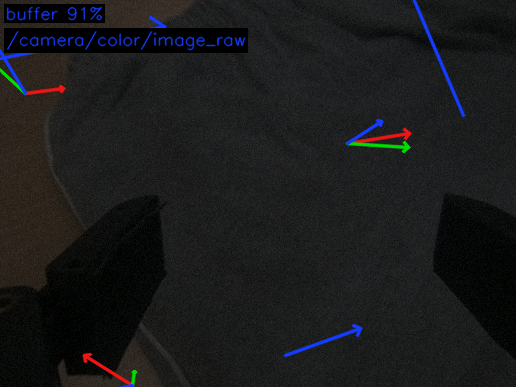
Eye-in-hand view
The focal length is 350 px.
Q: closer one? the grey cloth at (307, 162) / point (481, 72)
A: the grey cloth at (307, 162)
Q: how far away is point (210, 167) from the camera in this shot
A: 19.4 centimetres
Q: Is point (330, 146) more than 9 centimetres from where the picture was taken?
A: yes
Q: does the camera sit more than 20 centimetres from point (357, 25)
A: yes
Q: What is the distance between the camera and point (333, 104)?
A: 21.9 centimetres
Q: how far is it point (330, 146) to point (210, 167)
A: 7.3 centimetres
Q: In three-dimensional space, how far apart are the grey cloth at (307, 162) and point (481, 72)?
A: 19.0 centimetres
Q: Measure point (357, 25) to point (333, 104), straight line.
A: 10.4 centimetres
